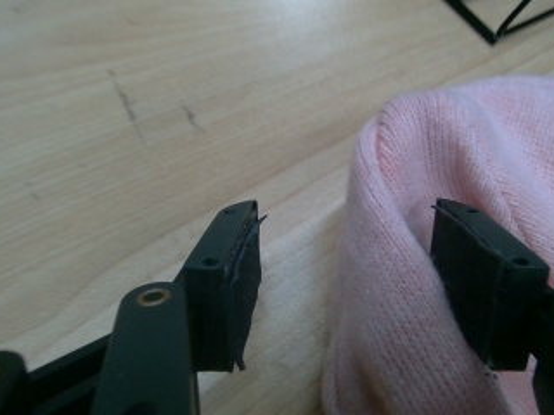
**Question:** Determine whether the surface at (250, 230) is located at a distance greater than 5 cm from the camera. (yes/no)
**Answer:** Yes

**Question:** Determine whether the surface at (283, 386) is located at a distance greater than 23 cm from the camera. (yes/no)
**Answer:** No

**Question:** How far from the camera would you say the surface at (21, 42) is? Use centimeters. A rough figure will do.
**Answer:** 17 cm

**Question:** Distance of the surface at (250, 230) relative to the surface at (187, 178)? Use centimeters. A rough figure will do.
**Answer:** 6 cm

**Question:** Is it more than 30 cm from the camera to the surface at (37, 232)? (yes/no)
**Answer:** No

